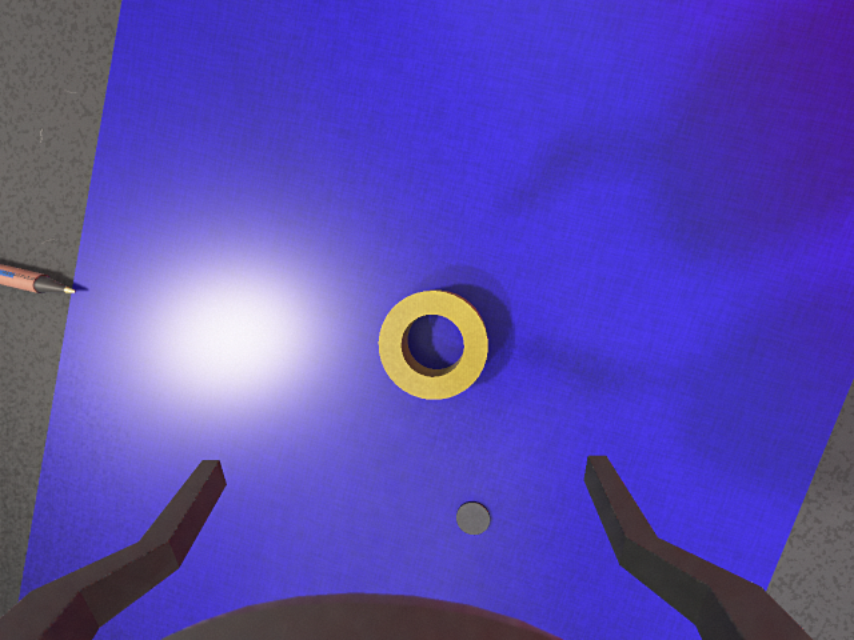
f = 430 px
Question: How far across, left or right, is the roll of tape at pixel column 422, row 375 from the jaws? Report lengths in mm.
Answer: 3 mm to the right

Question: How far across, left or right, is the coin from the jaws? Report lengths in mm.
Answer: 31 mm to the right

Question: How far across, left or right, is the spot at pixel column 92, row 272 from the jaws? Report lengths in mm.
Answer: 195 mm to the left

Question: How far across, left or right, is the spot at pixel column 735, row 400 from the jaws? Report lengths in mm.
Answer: 163 mm to the right

